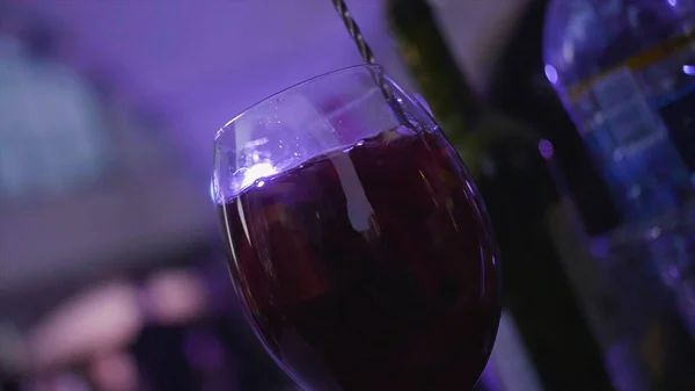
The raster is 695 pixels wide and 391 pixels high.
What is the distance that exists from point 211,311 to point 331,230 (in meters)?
2.03

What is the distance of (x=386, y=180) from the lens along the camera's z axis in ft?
1.13

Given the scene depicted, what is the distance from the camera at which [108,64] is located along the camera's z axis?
1.83 meters

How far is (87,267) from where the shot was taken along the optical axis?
2689 millimetres

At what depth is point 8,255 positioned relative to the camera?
267 cm

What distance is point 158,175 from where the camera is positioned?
2672 mm

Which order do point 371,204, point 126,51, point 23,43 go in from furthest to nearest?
point 23,43
point 126,51
point 371,204

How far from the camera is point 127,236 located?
2807 mm

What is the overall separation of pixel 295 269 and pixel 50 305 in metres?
2.50

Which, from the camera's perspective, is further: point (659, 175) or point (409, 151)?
point (659, 175)

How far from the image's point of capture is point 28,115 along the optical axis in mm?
2775

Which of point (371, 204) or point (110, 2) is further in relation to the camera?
point (110, 2)

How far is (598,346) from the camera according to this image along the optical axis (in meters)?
0.59

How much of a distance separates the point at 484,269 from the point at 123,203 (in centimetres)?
260

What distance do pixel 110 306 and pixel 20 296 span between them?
363 mm

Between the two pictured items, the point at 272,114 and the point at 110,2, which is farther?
the point at 110,2

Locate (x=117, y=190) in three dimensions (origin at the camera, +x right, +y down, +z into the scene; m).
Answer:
(-0.89, -0.02, 2.78)

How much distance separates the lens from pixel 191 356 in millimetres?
2102

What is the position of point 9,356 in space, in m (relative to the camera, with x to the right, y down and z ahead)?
(-1.08, 0.51, 2.30)

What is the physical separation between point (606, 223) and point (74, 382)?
6.93 ft

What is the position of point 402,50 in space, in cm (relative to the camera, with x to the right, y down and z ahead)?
(5, -13, 65)

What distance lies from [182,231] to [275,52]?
112 cm

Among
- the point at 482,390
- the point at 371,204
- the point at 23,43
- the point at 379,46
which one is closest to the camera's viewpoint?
the point at 371,204
